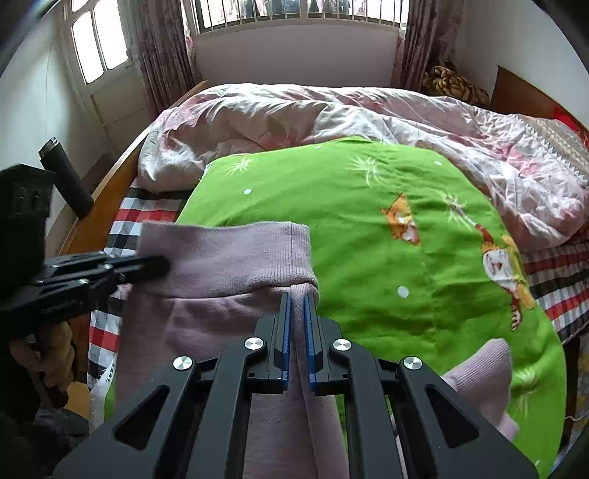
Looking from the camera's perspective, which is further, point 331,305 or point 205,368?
point 331,305

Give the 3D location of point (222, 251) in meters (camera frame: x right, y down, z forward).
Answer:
(-0.059, 0.006, 0.180)

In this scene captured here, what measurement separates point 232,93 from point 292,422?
789mm

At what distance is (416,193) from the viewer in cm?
24.1

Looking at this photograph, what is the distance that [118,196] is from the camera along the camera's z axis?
462mm

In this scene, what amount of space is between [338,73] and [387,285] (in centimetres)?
166.9

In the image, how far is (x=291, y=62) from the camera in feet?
3.985

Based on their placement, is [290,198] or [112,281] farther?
[290,198]

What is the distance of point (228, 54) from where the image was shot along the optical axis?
1.122 metres

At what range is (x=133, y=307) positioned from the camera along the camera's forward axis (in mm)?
156

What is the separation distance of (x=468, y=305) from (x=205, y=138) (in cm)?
62.0

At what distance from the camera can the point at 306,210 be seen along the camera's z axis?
0.235 metres

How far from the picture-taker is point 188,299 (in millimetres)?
157

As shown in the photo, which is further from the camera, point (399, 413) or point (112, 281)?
point (112, 281)

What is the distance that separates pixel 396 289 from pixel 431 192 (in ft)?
0.486

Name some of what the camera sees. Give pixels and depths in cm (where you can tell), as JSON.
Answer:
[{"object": "crumpled pink quilt", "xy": [331, 110], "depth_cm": 50.8}, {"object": "pant leg cuff", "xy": [478, 372]}, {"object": "waistband", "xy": [235, 258], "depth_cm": 17.4}, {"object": "window", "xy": [294, 11]}]

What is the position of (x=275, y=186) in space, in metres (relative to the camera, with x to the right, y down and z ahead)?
(-0.024, -0.068, 0.272)

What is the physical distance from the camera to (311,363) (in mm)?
75
